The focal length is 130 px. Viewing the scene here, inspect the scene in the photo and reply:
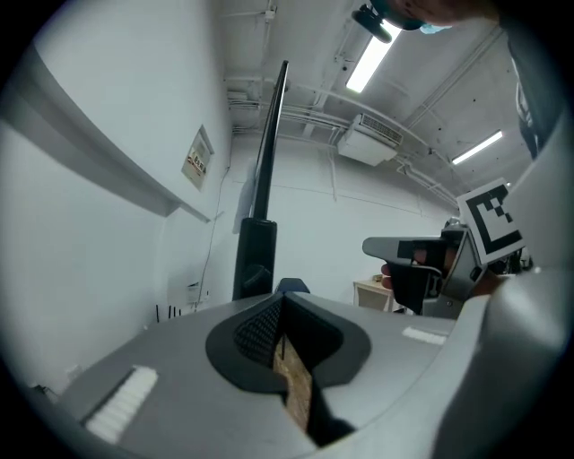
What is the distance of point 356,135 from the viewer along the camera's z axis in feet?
5.791

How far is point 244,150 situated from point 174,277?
6.907 feet

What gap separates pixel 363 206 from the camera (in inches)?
89.65

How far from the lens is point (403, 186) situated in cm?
264.9

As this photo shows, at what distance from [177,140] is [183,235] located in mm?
861

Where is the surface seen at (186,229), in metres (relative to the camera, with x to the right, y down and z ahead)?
(-1.010, 0.025, 1.191)

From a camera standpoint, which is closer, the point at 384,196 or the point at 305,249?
the point at 305,249

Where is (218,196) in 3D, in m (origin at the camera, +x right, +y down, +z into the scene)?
(-0.979, -0.448, 1.821)

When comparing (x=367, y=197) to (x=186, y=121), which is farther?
(x=367, y=197)

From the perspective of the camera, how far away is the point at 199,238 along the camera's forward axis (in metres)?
1.496

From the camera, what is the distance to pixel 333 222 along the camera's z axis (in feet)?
6.903

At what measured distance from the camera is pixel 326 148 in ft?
7.773

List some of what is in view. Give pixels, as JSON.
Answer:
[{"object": "clamp", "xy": [253, 261]}]

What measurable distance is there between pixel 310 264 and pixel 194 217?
5.363ft

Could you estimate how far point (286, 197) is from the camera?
2050 millimetres

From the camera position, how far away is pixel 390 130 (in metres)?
1.634

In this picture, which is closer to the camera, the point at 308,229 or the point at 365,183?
the point at 308,229

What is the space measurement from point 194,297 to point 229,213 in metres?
1.163
